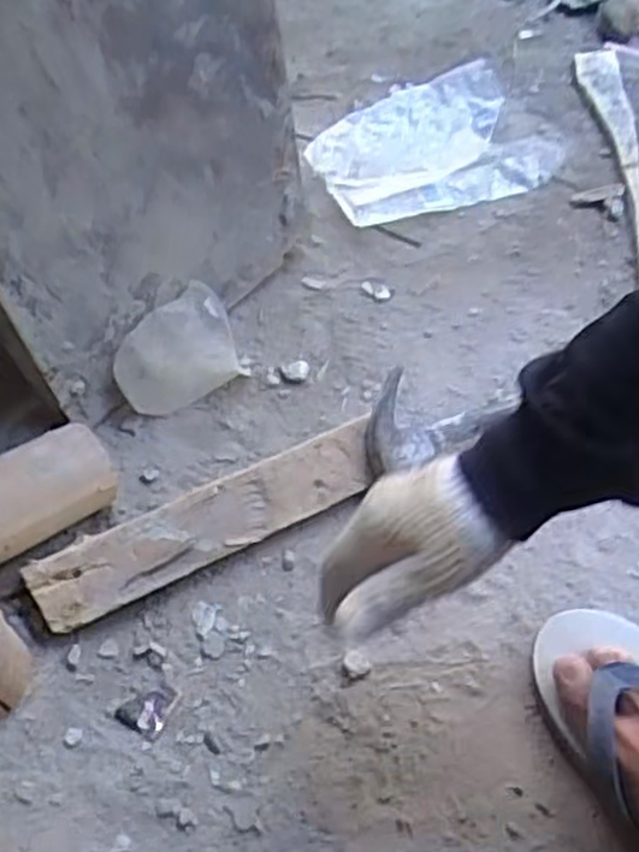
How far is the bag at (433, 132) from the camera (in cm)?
94.7
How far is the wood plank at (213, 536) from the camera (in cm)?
67.1
